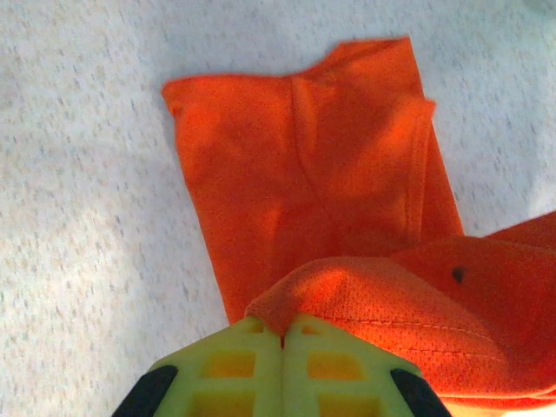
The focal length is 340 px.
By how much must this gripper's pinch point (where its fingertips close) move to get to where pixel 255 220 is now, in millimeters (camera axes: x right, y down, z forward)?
(-20, -24, 190)

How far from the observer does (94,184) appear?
289 millimetres

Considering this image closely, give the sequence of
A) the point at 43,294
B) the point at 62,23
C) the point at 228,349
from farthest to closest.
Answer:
the point at 62,23
the point at 43,294
the point at 228,349

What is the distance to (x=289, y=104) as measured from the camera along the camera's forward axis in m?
0.299

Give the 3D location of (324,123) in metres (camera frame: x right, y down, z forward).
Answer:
(0.041, -0.074, 0.299)

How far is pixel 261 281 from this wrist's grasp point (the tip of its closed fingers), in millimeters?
185

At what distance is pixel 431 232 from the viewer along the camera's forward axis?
291 millimetres

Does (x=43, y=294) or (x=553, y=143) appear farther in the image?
(x=553, y=143)

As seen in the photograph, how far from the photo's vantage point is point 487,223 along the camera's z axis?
30.1 cm

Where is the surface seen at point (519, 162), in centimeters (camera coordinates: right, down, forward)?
(22.4, -4.3, 30.9)

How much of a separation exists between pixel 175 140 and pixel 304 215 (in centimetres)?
12.7

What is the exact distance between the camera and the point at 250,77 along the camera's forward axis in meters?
0.303

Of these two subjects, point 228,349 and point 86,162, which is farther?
point 86,162

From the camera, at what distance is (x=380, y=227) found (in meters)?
0.285

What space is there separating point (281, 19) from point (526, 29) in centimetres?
23.8

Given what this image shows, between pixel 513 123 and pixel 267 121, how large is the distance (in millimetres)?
231

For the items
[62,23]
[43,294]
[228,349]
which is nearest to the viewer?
[228,349]

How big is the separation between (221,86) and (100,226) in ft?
0.524

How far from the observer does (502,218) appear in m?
0.302

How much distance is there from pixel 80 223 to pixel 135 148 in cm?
7.9

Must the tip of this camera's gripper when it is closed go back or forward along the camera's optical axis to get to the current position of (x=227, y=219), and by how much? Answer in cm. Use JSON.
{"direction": "forward", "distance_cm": 18.9}

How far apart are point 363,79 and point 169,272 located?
0.793ft

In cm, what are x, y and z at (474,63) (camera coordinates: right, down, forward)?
(18.8, -13.8, 32.0)

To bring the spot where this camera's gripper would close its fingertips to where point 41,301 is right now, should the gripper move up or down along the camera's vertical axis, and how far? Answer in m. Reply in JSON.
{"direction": "down", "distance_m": 0.043}

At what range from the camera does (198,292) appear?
282 mm

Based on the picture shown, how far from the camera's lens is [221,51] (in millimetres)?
309
